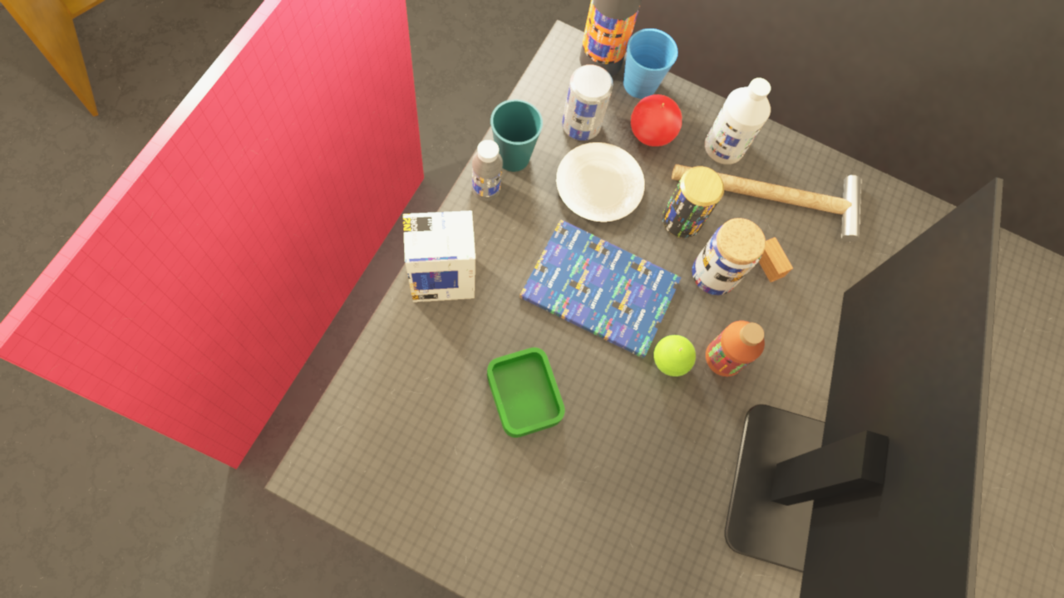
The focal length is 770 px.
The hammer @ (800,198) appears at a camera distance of 50 inches.
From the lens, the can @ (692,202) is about 45 inches away.
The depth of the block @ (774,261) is 47 inches.
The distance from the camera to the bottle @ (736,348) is 43 inches.
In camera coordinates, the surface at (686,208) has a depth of 46 inches.
